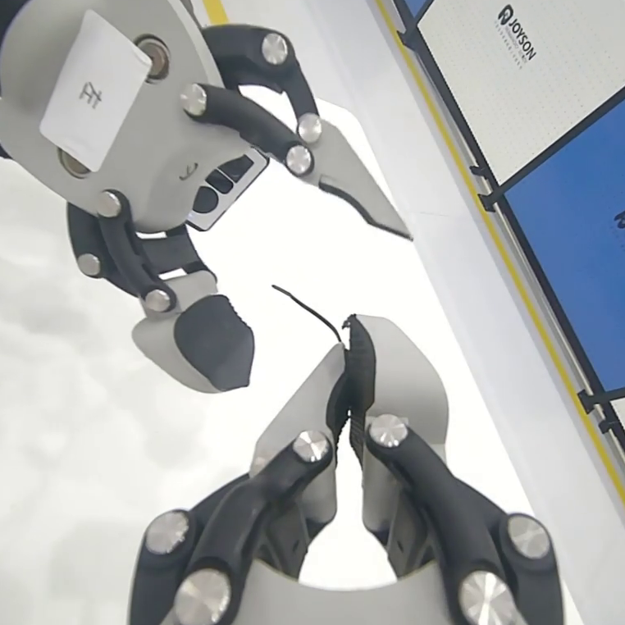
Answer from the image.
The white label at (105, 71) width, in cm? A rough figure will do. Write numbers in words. two centimetres
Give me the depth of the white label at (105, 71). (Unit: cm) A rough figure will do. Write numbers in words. eleven centimetres
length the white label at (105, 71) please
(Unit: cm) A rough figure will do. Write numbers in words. four centimetres
